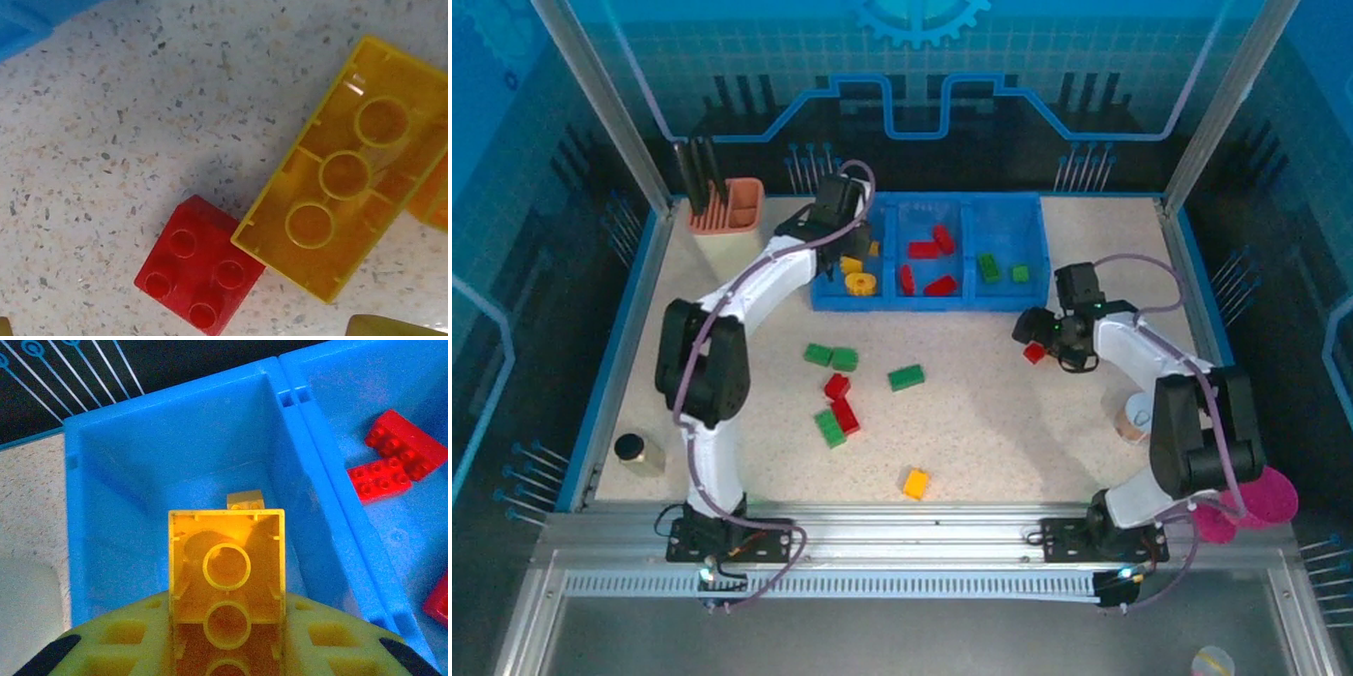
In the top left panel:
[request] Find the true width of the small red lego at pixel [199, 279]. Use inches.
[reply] roughly 1.2 inches
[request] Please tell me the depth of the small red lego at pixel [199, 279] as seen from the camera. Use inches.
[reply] roughly 4.8 inches
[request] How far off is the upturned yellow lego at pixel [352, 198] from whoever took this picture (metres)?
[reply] roughly 0.104 metres
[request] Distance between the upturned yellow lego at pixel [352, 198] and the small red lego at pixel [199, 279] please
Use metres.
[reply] roughly 0.049 metres
